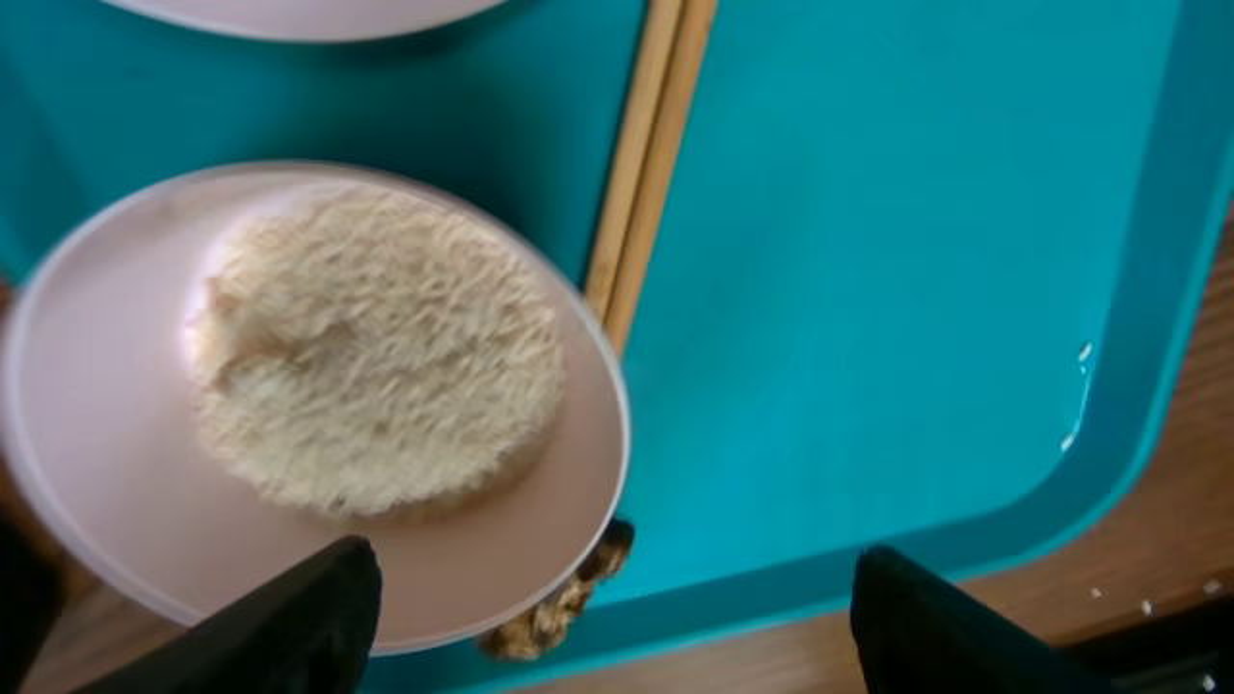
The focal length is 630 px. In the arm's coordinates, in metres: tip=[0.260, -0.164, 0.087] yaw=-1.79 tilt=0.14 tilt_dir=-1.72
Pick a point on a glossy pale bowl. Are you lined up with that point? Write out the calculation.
Glossy pale bowl: pixel (174, 531)
Spot straight below the gripper: (579, 378)
Offset right in the picture ~ -0.098 m
Offset up in the picture ~ -0.032 m
Picture right, in the arm's axes = (cos(yaw), sin(yaw)) = (cos(-1.79), sin(-1.79)) = (-0.217, -0.976)
Picture up, in the arm's axes = (-sin(yaw), cos(yaw)) = (0.976, -0.217)
Move = offset right * picture right + offset up * picture up = -0.098 * (-0.217, -0.976) + (-0.032) * (0.976, -0.217) = (-0.010, 0.103) m
New position = tip + move = (0.260, -0.164) + (-0.010, 0.103) = (0.250, -0.061) m
Distance to move = sqrt((-0.010)**2 + 0.103**2) = 0.103 m
Lined up (within 0.02 m)? 0.103 >= 0.02, so no
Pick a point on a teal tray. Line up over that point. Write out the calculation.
Teal tray: pixel (953, 184)
Spot straight below the gripper: (579, 378)
Offset right in the picture ~ 0.107 m
Offset up in the picture ~ 0.038 m
Picture right, in the arm's axes = (cos(yaw), sin(yaw)) = (cos(-1.79), sin(-1.79)) = (-0.217, -0.976)
Picture up, in the arm's axes = (-sin(yaw), cos(yaw)) = (0.976, -0.217)
Move = offset right * picture right + offset up * picture up = 0.107 * (-0.217, -0.976) + 0.038 * (0.976, -0.217) = (0.014, -0.113) m
New position = tip + move = (0.260, -0.164) + (0.014, -0.113) = (0.274, -0.277) m
Distance to move = sqrt(0.014**2 + (-0.113)**2) = 0.114 m
Lined up before moving (within 0.02 m)? 0.114 >= 0.02, so no
